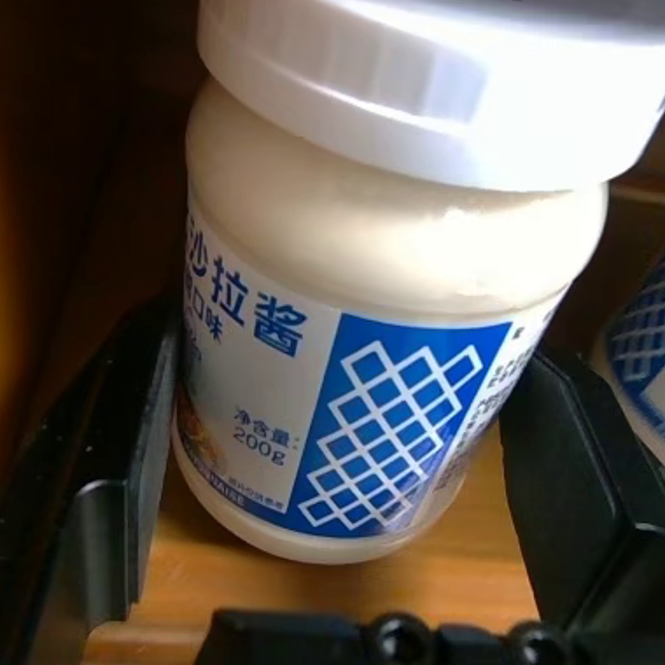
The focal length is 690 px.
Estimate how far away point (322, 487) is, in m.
0.095
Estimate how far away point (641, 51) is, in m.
0.061
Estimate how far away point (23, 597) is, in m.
0.060
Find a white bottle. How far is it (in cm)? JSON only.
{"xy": [440, 74], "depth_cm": 5.7}
